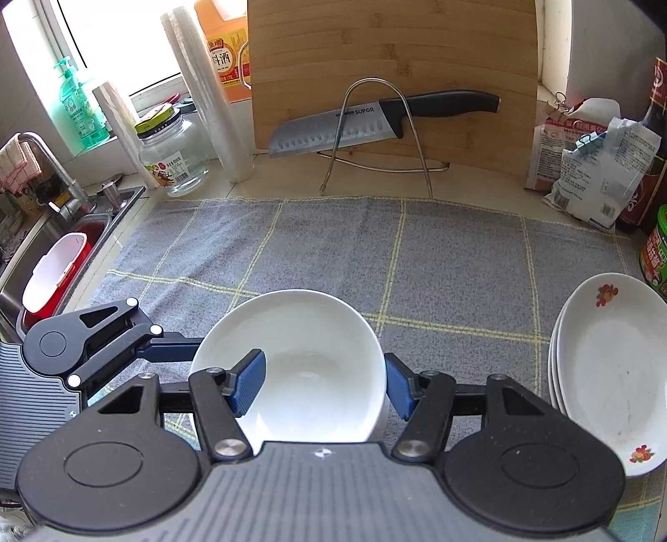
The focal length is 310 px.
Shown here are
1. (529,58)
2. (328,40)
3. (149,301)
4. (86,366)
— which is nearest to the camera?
(86,366)

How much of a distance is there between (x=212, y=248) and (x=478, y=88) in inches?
14.09

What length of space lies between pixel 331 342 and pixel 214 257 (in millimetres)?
247

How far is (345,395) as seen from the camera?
145 millimetres

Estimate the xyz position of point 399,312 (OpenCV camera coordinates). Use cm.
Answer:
(6.9, 2.5, 27.2)

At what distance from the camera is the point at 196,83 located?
12.91 inches

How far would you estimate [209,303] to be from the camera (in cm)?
32.2

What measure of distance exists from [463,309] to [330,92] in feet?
0.922

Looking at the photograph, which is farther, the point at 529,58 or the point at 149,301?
the point at 149,301

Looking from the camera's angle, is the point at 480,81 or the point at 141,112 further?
the point at 141,112

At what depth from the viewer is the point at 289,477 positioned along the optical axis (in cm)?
4.8

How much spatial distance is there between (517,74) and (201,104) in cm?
39.5

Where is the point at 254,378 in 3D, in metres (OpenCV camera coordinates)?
(-0.027, 0.037, 0.118)

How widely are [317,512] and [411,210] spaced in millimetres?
343

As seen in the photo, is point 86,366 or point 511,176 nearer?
point 86,366

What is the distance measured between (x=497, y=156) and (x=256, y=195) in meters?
0.321

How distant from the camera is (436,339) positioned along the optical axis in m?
0.248

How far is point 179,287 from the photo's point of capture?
342mm

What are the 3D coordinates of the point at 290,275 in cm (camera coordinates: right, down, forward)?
(-3.3, -0.9, 32.2)

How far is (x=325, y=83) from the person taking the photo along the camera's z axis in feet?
1.021

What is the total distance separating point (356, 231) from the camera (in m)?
0.338

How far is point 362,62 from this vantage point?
0.923ft

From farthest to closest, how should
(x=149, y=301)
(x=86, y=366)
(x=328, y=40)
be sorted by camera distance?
(x=149, y=301) → (x=328, y=40) → (x=86, y=366)
